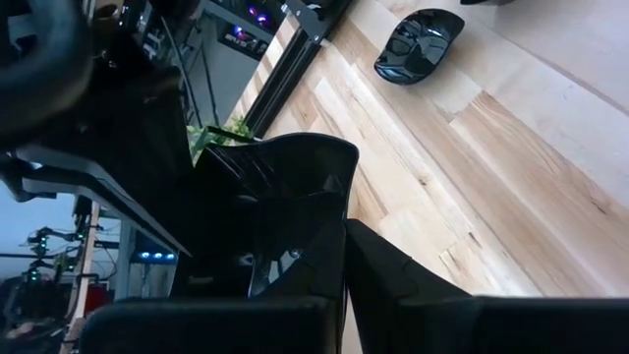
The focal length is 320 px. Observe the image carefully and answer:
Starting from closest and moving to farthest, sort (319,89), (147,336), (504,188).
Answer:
1. (147,336)
2. (504,188)
3. (319,89)

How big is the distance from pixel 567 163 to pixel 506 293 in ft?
0.36

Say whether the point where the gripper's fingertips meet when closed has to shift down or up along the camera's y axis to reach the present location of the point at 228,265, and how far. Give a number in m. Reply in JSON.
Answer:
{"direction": "down", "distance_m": 0.020}

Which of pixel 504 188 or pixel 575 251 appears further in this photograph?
pixel 504 188

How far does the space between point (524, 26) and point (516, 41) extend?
14 millimetres

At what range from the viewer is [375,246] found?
0.08 metres

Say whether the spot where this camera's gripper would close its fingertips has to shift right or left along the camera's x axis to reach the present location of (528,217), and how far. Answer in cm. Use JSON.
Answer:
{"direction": "right", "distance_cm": 15.9}

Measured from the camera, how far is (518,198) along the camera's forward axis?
26.0 centimetres

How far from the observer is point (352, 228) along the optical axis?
0.10m

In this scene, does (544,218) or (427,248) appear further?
(427,248)

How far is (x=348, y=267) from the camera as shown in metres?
0.09

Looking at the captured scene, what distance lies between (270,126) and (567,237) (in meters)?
0.52

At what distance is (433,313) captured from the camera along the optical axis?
44 millimetres

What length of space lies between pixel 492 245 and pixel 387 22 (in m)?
0.32

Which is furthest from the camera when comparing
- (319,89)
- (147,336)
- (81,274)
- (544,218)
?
(81,274)

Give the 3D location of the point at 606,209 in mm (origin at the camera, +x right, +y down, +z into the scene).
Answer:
(198, 20, 215)

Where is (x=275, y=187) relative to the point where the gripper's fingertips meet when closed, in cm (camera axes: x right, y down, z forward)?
(-2.8, -1.6, 2.7)

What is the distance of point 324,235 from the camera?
0.297ft

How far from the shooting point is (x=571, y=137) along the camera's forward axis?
240 mm

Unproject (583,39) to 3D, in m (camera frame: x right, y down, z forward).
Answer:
(0.208, -0.110, 0.246)

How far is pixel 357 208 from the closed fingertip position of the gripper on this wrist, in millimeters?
297

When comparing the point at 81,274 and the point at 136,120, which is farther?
the point at 81,274

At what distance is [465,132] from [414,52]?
4.24 inches

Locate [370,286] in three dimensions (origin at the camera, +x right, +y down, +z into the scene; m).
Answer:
(0.013, 0.025, 0.075)

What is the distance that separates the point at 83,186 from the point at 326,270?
11.5cm

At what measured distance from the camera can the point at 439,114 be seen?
0.34 meters

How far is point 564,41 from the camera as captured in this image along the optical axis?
0.26 m
